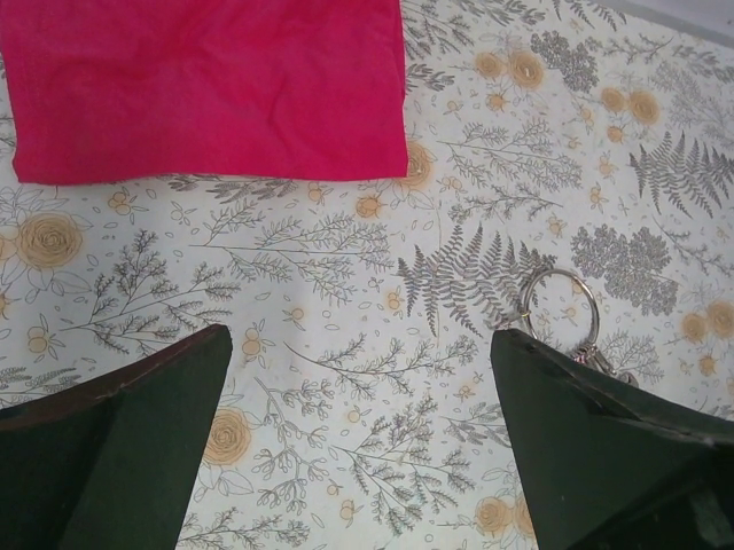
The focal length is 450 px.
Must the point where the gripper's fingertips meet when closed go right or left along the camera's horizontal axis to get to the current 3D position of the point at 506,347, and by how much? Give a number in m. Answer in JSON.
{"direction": "right", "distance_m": 0.046}

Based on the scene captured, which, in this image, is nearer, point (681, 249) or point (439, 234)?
point (439, 234)

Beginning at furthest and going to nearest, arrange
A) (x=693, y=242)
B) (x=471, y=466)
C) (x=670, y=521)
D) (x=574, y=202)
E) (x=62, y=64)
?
(x=693, y=242), (x=574, y=202), (x=471, y=466), (x=62, y=64), (x=670, y=521)

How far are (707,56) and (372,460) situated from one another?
589 mm

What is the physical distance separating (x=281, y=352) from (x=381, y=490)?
0.130m

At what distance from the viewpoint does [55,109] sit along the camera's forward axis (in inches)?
11.74

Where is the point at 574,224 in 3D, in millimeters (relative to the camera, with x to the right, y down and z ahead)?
(196, -55, 425)

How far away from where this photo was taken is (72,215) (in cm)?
31.1

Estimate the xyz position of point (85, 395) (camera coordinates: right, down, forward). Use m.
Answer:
(-0.055, 0.022, 0.085)

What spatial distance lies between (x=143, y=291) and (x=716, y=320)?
1.760 feet

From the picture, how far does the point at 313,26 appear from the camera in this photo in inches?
14.62

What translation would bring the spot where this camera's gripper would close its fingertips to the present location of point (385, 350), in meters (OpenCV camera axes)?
(0.017, 0.036, 0.206)

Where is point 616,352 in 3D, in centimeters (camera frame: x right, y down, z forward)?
(23.1, 6.7, 41.4)

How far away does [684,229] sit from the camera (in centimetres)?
46.2

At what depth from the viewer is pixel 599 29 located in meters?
0.479

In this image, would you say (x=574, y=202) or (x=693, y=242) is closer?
(x=574, y=202)

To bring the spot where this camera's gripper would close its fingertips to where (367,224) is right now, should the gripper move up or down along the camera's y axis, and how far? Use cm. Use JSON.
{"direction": "up", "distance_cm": 6.6}

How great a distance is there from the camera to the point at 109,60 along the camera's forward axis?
31.0cm

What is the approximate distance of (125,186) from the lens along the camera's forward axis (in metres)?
0.324

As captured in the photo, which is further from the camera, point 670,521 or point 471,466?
point 471,466

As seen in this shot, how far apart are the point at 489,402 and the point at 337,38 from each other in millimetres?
332

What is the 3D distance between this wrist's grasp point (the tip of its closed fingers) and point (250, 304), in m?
0.204

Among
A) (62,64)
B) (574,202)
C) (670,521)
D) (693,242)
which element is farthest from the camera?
(693,242)

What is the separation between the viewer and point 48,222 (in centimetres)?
30.7

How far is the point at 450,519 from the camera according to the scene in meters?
0.347

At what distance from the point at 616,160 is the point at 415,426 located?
338 millimetres

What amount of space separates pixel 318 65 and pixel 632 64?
35.6 cm
